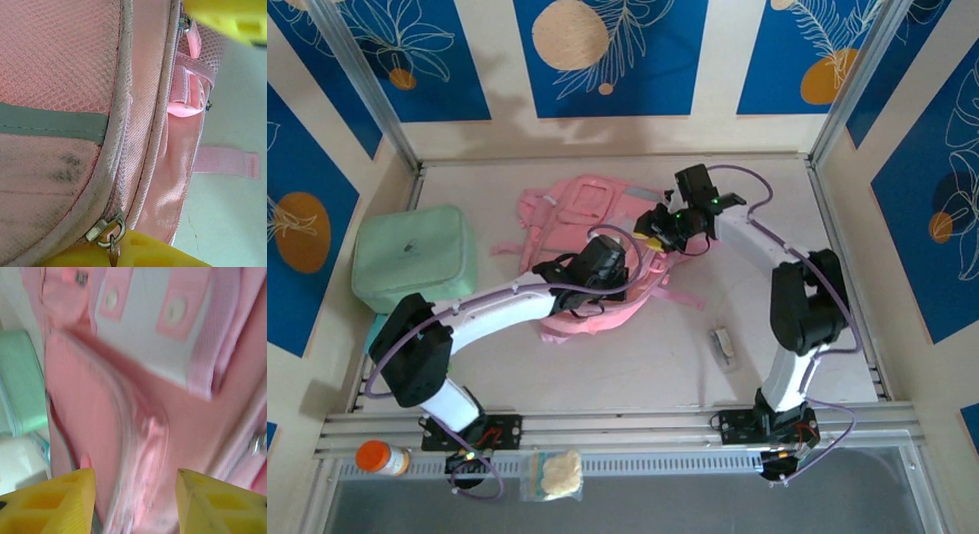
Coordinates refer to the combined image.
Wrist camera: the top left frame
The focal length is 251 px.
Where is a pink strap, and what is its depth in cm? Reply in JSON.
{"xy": [229, 163], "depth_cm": 24.6}
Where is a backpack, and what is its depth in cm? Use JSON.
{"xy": [22, 157], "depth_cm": 8.5}
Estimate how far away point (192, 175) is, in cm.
23.1
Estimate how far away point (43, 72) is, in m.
0.095
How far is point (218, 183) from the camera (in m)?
0.239
